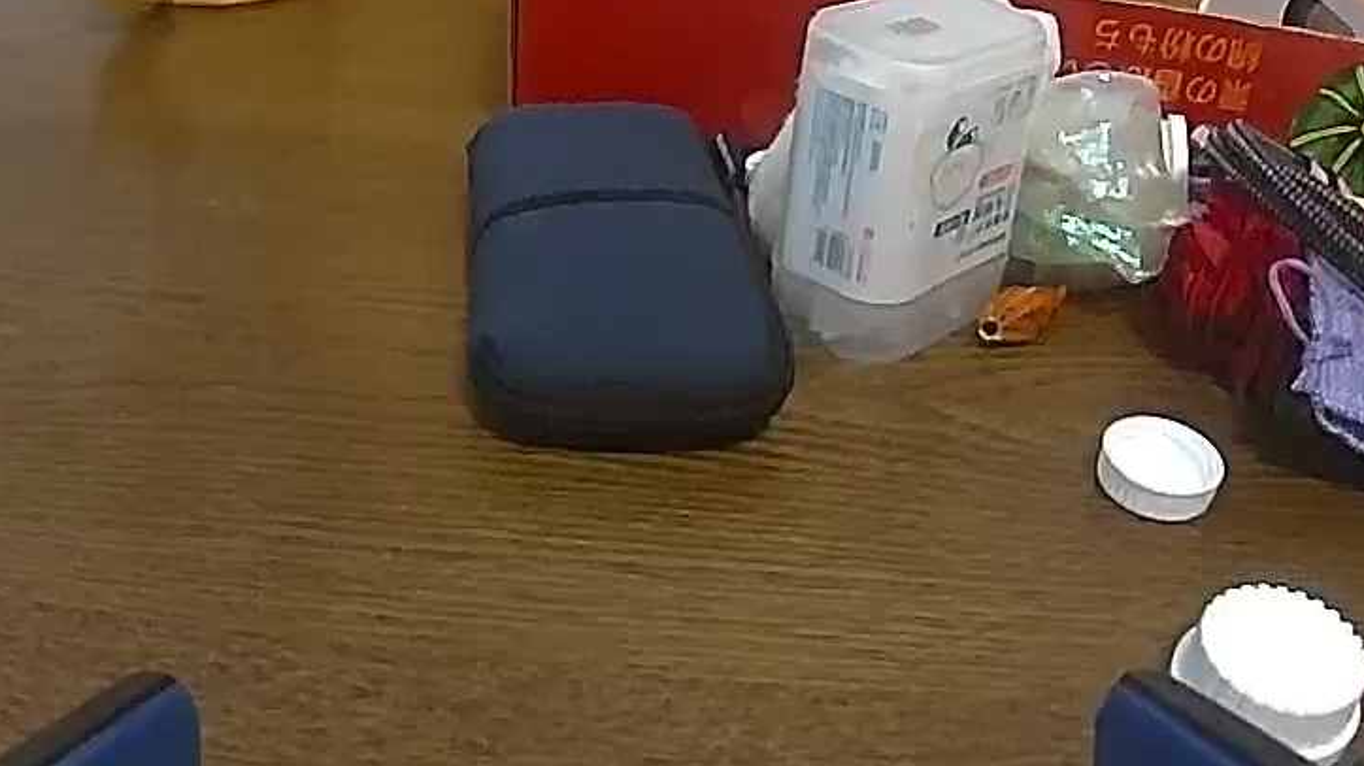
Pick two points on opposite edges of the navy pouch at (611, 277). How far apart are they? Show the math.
Real size ≈ 7.1 cm
Edge pixels: (468, 277), (765, 277)
Size in pixels = 765 − 468 = 297 px
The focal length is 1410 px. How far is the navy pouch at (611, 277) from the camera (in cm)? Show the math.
Distance = focal length × real size ÷ size in pixels = 1410 × 7.1 ÷ 297 = 33.7 cm
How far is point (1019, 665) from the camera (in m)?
0.27
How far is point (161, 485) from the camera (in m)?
0.29
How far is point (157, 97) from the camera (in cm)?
46.7
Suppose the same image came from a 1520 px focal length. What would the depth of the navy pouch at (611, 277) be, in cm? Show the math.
Distance = focal length × real size ÷ size in pixels = 1520 × 7.1 ÷ 297 = 36.3 cm
